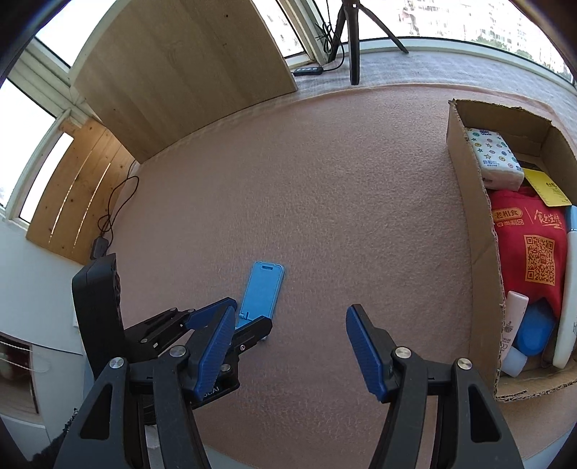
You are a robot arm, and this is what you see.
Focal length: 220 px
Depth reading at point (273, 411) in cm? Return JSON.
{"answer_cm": 17.4}

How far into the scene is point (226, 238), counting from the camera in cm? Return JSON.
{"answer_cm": 27.3}

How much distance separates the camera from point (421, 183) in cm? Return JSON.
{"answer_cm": 19.1}

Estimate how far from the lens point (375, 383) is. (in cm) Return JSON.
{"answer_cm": 6.5}

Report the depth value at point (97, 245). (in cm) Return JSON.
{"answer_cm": 44.1}

